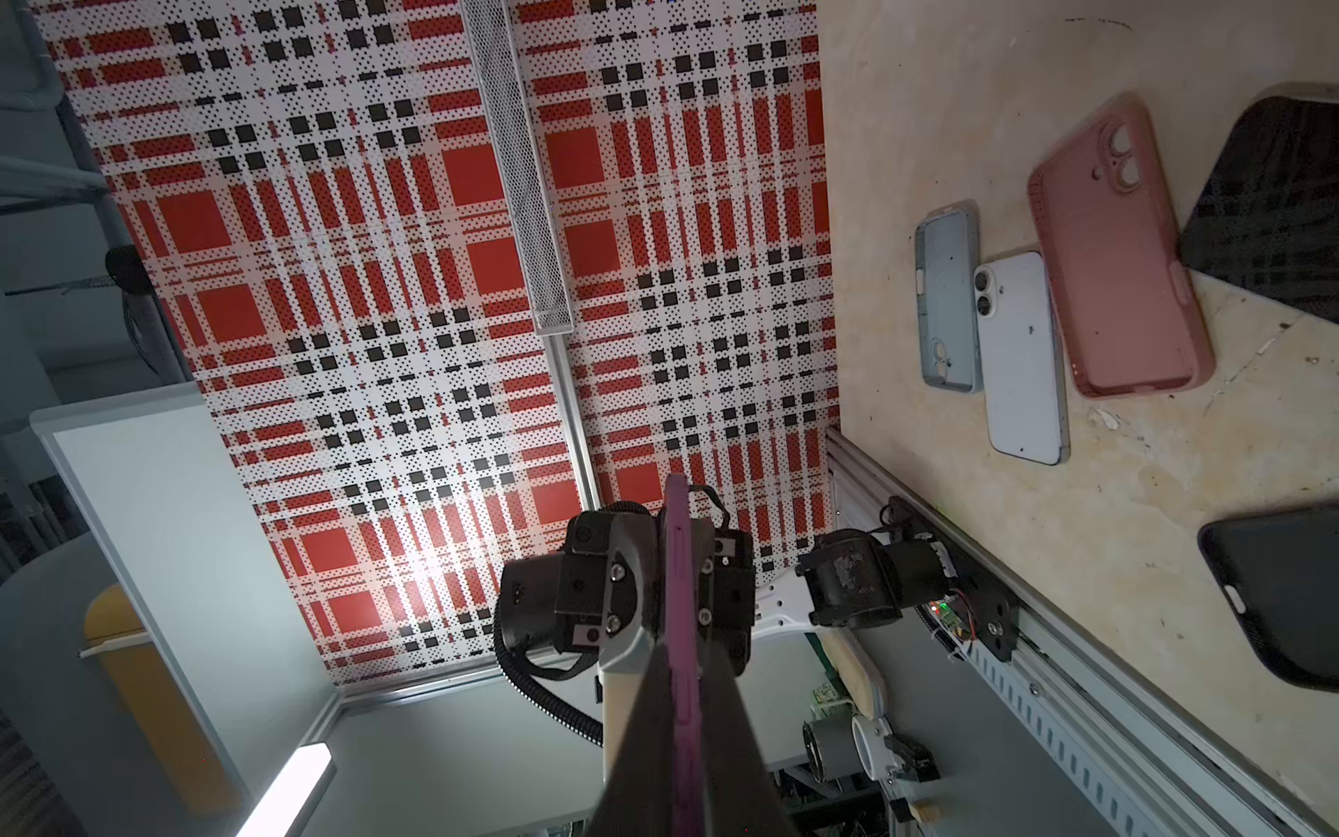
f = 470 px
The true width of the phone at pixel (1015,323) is 6.1 cm.
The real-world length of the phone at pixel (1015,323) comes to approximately 14.6 cm.
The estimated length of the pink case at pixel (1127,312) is 15.5 cm.
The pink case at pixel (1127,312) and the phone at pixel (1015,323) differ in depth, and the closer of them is the pink case.
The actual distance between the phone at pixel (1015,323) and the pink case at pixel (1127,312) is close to 7.8 cm.
